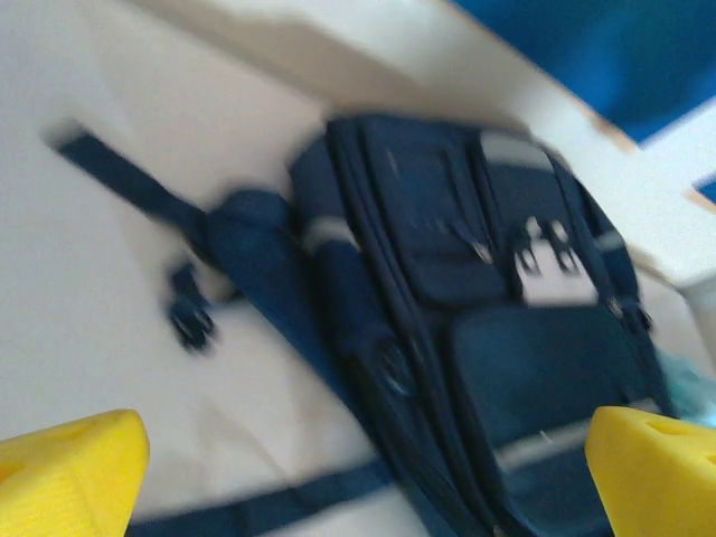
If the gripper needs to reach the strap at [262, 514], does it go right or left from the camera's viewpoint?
Left.

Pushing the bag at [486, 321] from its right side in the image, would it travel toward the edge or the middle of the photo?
The middle.

